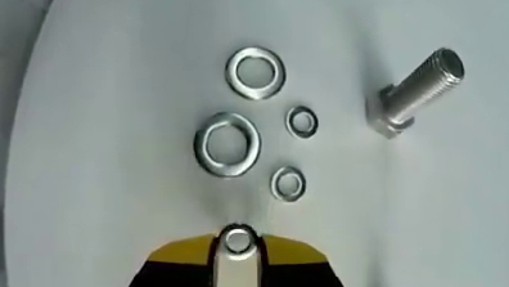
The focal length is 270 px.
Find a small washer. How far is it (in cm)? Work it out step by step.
Pixel: (288, 173)
Endpoints: (287, 166), (287, 201)
Size in the image = 201 - 166 = 35 px
Physical size ~ 1.8 cm
Depth = focal length * physical size / size in the image = 270 * 1.8 / 35 = 13.9 cm
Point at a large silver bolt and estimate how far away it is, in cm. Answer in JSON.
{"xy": [391, 111], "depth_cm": 13.5}
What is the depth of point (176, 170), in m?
0.141
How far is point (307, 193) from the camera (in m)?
0.136
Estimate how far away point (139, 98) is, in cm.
15.6
